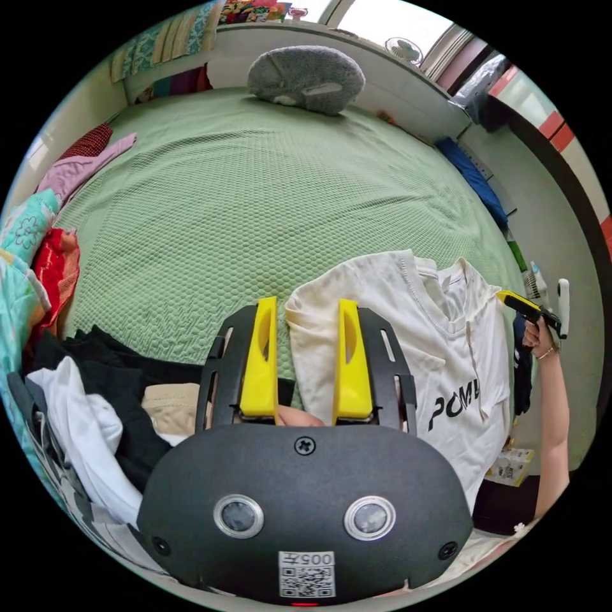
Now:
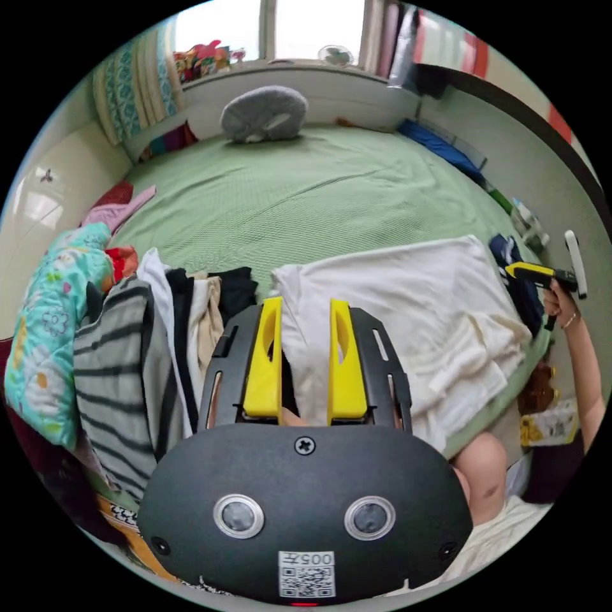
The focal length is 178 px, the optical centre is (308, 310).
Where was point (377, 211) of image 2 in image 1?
[444, 268]
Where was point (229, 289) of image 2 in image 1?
hidden
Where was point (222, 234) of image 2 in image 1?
[217, 257]
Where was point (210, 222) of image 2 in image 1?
[196, 219]
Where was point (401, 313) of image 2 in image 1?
[446, 424]
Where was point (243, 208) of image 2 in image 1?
[263, 204]
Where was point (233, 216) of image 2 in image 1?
[243, 218]
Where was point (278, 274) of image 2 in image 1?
hidden
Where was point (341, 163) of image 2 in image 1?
[395, 170]
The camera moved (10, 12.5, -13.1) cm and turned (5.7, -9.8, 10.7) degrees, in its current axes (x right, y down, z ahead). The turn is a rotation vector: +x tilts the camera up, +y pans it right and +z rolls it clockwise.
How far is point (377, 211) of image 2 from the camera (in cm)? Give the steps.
In image 1: (444, 268)
Lens distortion: too large to triangulate
Estimated depth ≈ 34.1 cm
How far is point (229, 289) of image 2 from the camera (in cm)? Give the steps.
In image 1: hidden, so can't triangulate
Estimated depth ≈ 22.6 cm
